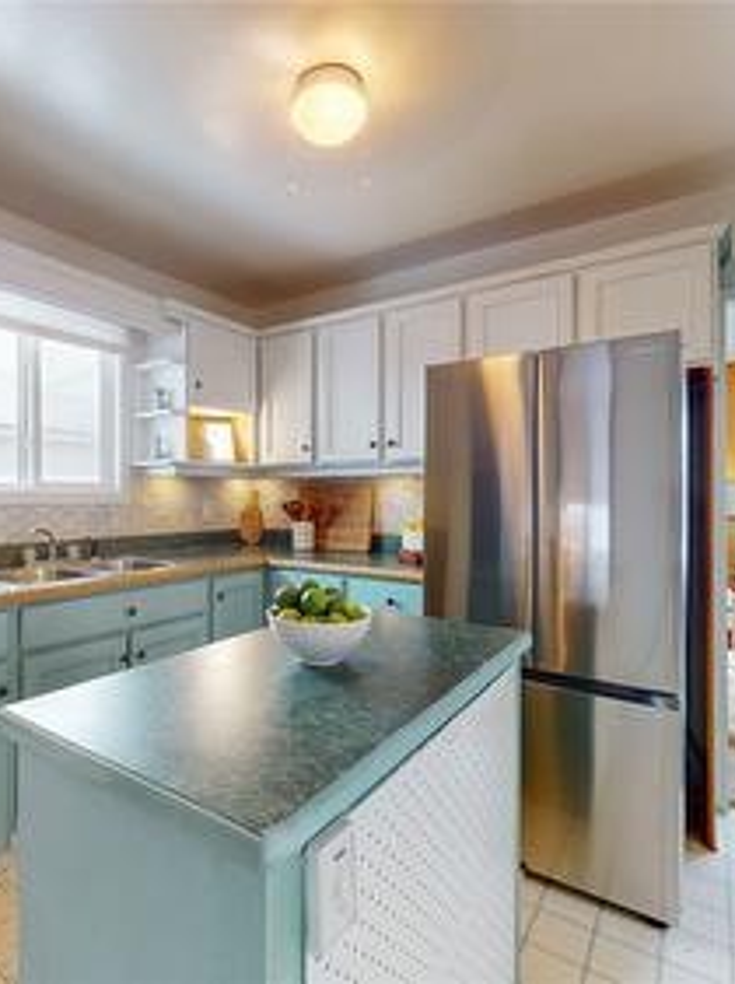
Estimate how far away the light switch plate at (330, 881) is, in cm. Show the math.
Opposite edges: (330, 827), (330, 953)
Physical size ~ 15.9 cm
Size in pixels = 953 - 827 = 126 px
Focal length ~ 600 px
Distance = focal length * physical size / size in pixels = 600 * 15.9 / 126 = 75.7 cm
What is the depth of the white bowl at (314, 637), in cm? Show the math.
Opposite edges: (269, 628), (370, 627)
Physical size ~ 20.7 cm
Size in pixels = sqrt((370 - 269)**2 + (628 - 627)**2) = 101 px
Distance = focal length * physical size / size in pixels = 600 * 20.7 / 101 = 123.0 cm
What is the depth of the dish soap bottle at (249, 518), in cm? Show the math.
Opposite edges: (251, 490), (250, 548)
Physical size ~ 36.4 cm
Size in pixels = sqrt((251 - 250)**2 + (548 - 490)**2) = 58 px
Distance = focal length * physical size / size in pixels = 600 * 36.4 / 58 = 376.6 cm
